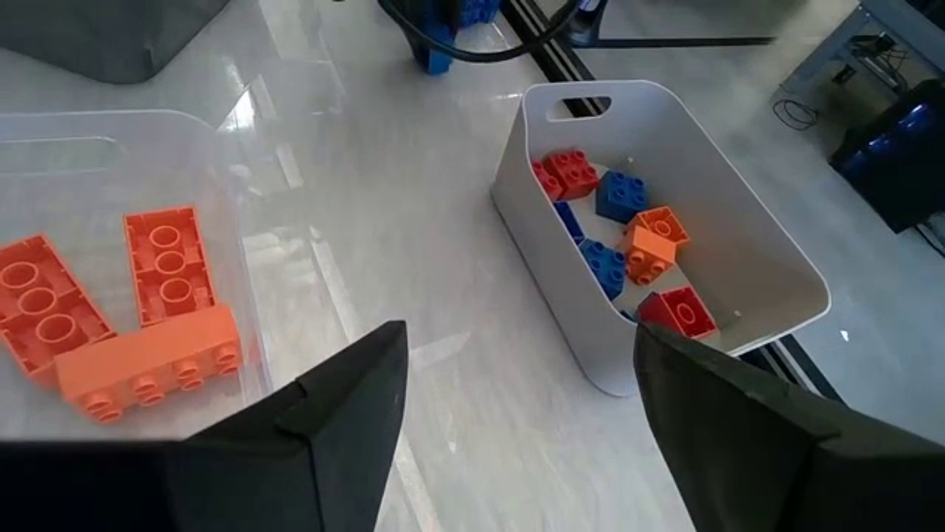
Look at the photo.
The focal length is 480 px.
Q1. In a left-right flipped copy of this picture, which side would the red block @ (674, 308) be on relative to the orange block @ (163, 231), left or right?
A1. left

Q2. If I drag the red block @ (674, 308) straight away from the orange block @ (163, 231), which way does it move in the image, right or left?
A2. right

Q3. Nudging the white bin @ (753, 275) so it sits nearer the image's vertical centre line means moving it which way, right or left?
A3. left

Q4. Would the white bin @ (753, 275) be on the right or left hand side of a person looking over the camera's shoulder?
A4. right

